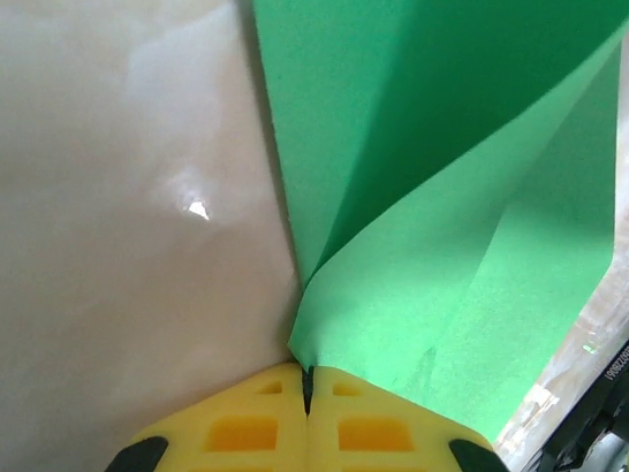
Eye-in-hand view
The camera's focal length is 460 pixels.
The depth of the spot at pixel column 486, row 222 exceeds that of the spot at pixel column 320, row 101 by 46mm.
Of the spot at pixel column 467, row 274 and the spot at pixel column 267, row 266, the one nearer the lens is the spot at pixel column 267, row 266.
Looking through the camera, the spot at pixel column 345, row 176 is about 78mm away.
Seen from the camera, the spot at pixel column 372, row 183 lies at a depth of 82mm.
